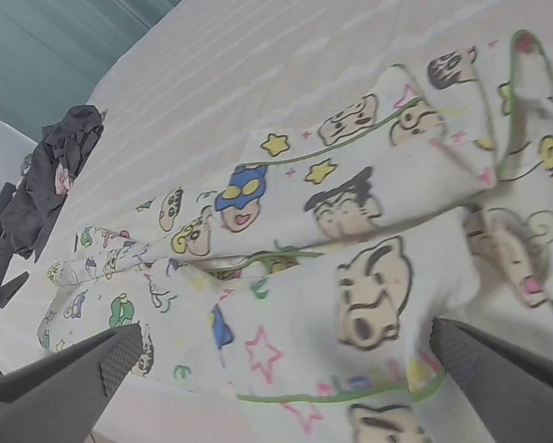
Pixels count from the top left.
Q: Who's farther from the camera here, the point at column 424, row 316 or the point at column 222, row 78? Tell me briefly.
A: the point at column 222, row 78
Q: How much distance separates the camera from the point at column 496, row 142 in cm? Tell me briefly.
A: Maybe 12.5 cm.
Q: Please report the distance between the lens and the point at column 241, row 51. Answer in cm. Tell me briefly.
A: About 40.5 cm from the camera.
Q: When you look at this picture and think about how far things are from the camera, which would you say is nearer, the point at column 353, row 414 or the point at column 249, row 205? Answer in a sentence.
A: It looks like the point at column 353, row 414 is nearer.
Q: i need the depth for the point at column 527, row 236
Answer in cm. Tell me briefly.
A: Estimated at 12.3 cm.
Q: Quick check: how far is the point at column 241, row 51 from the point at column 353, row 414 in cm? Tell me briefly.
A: Looks like 44.3 cm.
